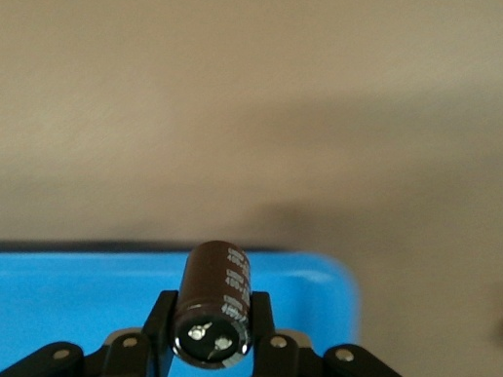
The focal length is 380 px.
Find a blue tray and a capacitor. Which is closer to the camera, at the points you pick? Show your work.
Blue tray: pixel (40, 317), depth: about 27.2 cm
Capacitor: pixel (212, 302), depth: about 12.7 cm
Comparison: 12.7 < 27.2
Answer: capacitor
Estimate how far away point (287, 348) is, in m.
0.12
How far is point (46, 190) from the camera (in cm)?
25.8
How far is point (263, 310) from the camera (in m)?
0.14
